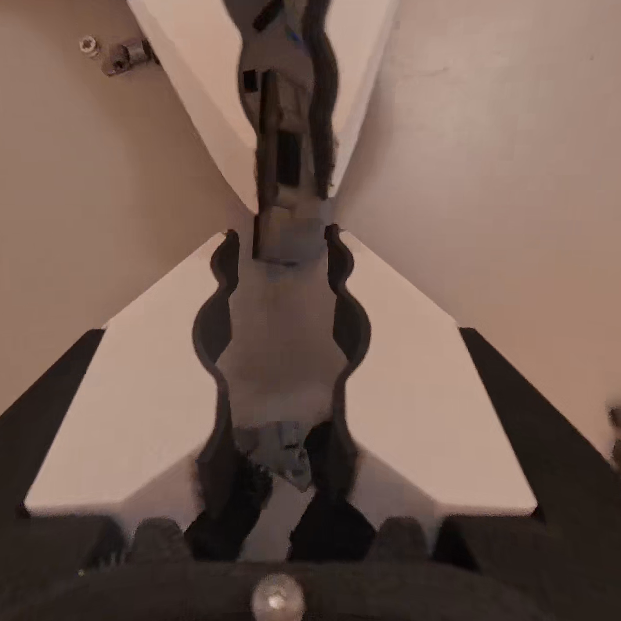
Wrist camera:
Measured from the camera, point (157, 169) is 7.1 inches away.
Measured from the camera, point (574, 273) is 6.4 inches away.
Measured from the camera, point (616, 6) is 6.5 inches away.
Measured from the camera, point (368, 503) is 3.0 inches away.
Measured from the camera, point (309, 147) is 5.8 inches away.
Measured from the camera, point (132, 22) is 7.4 inches away.
